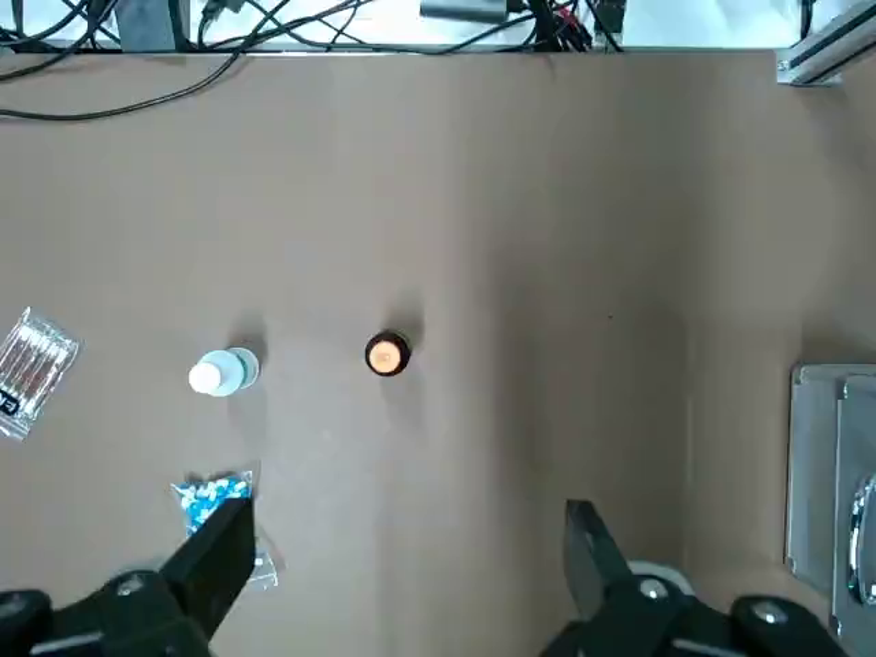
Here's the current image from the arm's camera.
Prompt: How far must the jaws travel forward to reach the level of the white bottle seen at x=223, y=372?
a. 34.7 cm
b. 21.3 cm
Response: a.

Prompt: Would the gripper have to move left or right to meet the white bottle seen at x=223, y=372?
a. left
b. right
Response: a.

